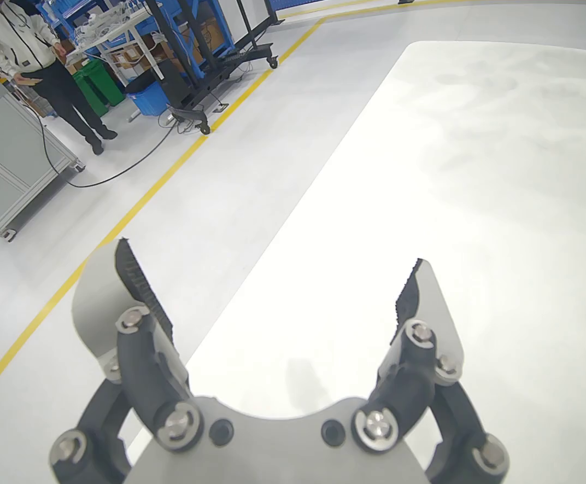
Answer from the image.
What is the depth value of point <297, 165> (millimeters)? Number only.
1469
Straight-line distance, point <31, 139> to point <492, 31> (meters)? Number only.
3.693
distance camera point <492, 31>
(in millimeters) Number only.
1725
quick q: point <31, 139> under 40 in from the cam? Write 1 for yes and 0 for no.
0
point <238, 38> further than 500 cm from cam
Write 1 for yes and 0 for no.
0
